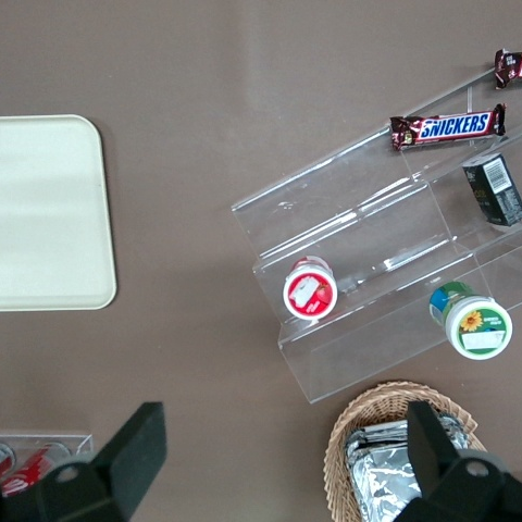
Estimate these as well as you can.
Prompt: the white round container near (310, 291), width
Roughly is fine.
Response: 0.05 metres.

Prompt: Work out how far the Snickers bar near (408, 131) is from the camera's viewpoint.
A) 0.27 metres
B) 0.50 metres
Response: B

